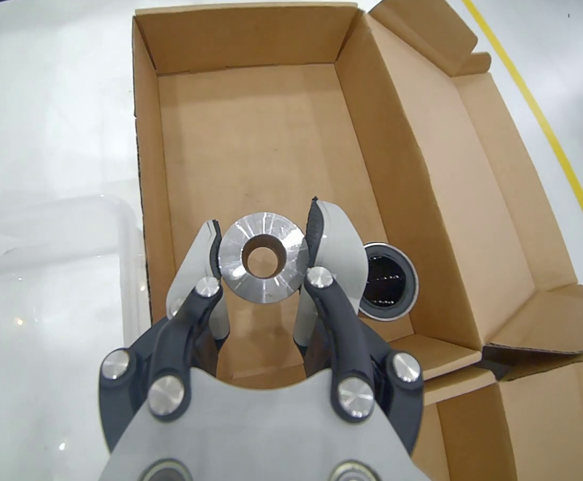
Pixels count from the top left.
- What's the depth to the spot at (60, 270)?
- Roughly 20.0cm.
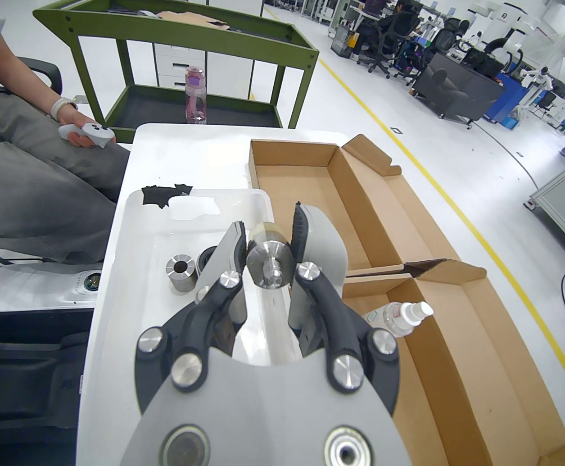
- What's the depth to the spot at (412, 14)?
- Roughly 288.0cm.
